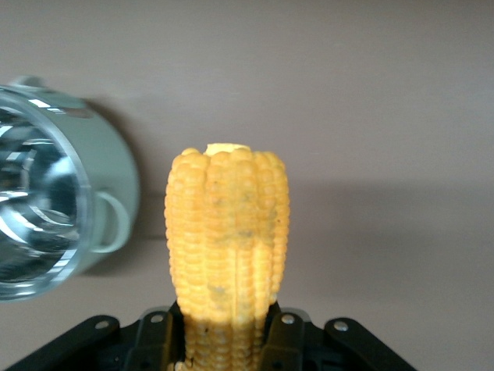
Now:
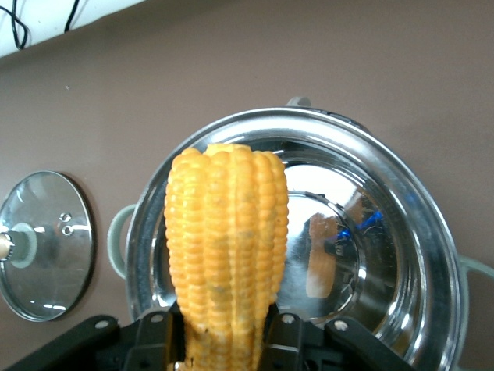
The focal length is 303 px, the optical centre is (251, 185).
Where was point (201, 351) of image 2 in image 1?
moved
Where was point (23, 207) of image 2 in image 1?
out of view
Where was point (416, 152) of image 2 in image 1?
[141, 119]
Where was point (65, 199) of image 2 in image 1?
out of view
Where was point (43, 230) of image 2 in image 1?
out of view
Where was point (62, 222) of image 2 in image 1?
out of view
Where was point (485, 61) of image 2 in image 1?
[184, 61]
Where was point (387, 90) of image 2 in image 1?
[125, 70]
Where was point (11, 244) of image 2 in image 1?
out of view
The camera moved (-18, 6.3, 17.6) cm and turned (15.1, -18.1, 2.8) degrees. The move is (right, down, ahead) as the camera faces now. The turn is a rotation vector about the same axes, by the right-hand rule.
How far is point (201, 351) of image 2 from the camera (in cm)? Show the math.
In image 1: it moved, so can't triangulate
Depth by eye ≈ 11.9 cm
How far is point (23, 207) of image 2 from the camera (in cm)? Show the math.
In image 1: out of view, so can't triangulate
Depth by eye ≈ 49.9 cm
